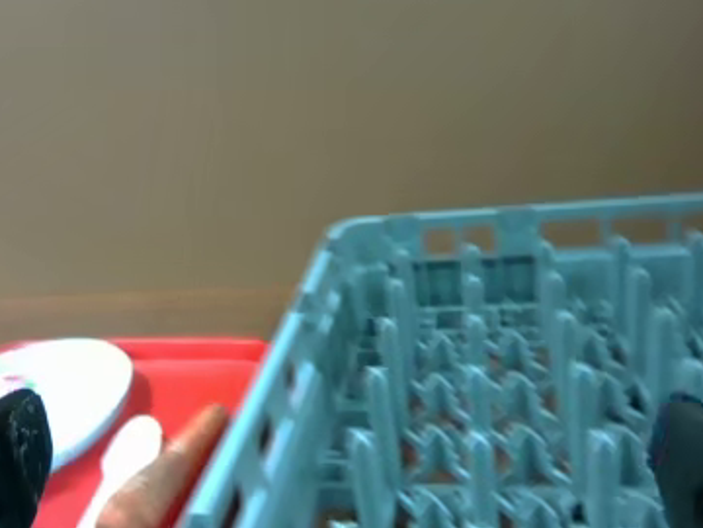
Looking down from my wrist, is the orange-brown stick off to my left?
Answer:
Yes.
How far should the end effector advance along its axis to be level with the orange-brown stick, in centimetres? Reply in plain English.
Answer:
The axial distance from the jaws to the orange-brown stick is 17.3 centimeters.
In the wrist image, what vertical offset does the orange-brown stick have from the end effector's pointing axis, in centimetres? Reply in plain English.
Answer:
The vertical component of the orange-brown stick's offset from the gripper axis, in the wrist image, is 23.5 centimeters down.
